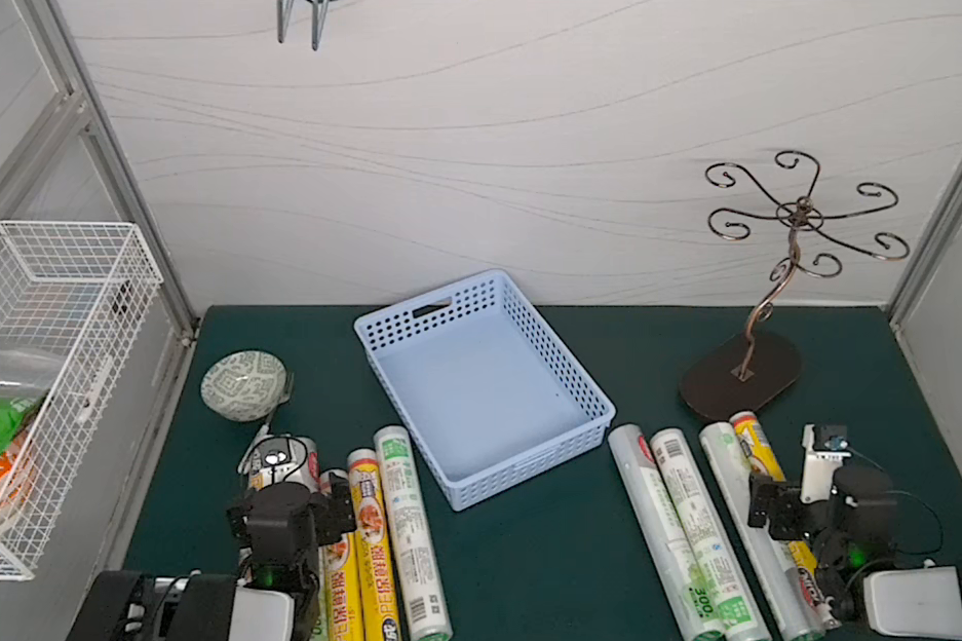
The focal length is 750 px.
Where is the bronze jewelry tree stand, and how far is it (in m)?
(746, 370), 1.134 m
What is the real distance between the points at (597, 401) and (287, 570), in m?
0.481
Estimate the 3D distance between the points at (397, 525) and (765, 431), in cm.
52.5
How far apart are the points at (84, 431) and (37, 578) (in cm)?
13.8
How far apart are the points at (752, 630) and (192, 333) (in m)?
0.963
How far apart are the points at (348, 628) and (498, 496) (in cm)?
25.9
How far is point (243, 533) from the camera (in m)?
0.875
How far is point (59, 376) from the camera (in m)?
0.638
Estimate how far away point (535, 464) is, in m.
1.008
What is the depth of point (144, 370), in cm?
118.4
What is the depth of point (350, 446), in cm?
103.0
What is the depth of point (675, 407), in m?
1.141
